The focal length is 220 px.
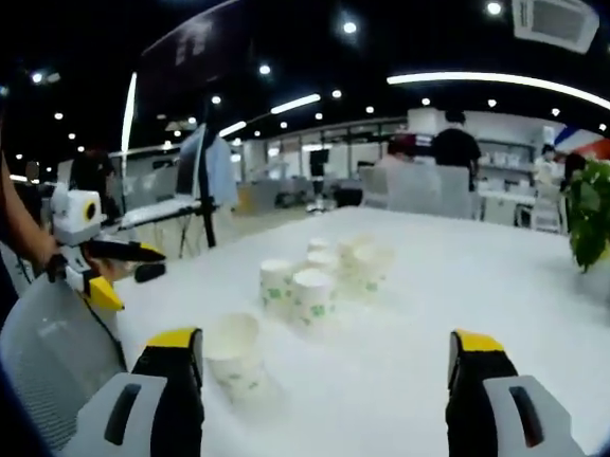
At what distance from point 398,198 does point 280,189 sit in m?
4.400

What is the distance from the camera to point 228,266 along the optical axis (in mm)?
546

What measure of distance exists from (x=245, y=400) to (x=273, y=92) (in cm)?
482.5

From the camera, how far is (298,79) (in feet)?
11.401

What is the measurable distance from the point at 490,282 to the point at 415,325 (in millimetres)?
233

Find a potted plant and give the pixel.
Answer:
[597, 215]

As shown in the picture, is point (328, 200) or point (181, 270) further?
point (328, 200)

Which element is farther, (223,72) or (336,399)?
(223,72)

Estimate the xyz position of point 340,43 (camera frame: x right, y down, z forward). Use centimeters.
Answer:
(42.3, -254.9, 228.1)

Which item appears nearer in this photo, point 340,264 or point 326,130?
point 340,264

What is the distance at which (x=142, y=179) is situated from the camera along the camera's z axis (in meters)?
4.530

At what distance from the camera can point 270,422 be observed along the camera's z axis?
0.500 ft

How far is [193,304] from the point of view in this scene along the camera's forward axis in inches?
14.53

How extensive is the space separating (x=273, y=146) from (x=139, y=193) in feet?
12.087

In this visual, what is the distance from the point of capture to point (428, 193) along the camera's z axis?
3.260ft

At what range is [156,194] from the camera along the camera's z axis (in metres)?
4.780

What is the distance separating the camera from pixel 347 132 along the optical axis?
5.118m

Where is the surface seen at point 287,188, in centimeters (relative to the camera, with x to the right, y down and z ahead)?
(-42.2, -94.9, 531.0)
